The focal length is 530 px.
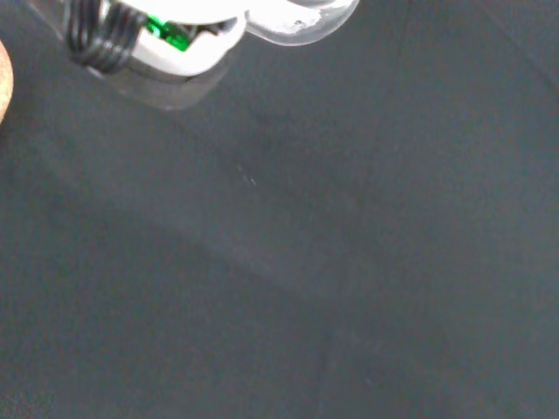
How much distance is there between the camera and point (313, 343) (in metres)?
0.37

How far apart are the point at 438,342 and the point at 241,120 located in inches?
9.62

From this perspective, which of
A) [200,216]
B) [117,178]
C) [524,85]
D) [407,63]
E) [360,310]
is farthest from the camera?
[524,85]

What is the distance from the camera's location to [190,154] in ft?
1.13

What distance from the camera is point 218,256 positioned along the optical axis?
1.118 feet

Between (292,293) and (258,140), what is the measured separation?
0.364 ft

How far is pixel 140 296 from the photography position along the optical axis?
0.30m

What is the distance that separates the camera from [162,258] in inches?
12.53

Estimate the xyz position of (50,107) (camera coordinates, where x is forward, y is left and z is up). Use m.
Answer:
(0.299, 0.129, 0.057)

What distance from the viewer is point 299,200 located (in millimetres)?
391

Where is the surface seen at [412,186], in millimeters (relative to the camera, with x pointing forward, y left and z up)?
(471, -115, 21)

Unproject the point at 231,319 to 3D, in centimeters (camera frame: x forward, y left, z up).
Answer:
(33.6, 3.2, -6.9)

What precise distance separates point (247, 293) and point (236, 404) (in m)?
0.07

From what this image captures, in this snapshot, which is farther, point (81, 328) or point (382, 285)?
point (382, 285)

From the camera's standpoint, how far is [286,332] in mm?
358

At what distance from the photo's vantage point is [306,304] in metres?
0.37

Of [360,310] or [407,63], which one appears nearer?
[360,310]

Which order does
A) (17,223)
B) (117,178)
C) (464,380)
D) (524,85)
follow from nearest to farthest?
(17,223)
(117,178)
(464,380)
(524,85)

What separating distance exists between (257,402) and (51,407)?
12.1 cm

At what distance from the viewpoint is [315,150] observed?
0.41m

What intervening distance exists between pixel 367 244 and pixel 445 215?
0.356 feet

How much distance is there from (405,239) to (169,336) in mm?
225

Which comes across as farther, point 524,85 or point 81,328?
point 524,85
